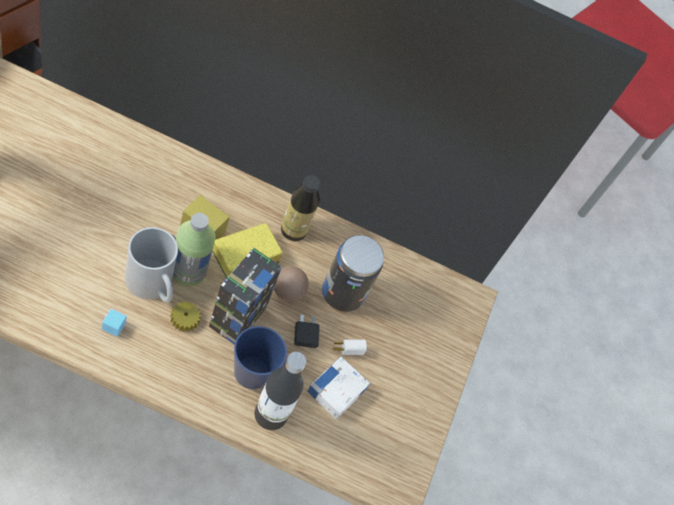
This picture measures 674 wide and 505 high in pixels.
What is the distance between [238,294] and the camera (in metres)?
1.749

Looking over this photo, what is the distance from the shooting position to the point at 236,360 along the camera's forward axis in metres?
1.769

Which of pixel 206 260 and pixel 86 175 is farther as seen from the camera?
pixel 86 175

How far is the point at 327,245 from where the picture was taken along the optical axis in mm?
2029

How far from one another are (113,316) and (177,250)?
0.526 ft

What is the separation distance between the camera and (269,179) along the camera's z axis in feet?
7.869

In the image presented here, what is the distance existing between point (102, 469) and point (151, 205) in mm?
904

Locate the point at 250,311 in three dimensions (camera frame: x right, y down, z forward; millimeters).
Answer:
(-148, 101, 1788)

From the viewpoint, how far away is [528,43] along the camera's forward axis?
5.927 feet

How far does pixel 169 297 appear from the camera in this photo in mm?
1820

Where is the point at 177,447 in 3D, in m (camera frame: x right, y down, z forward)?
(-0.407, 0.498, 2.662)

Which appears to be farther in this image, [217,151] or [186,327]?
[217,151]

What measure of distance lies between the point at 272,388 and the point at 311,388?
6.43 inches

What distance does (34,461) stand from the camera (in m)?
2.561

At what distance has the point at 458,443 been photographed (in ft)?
9.344

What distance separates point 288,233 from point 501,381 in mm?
1199

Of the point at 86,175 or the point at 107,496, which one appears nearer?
the point at 86,175
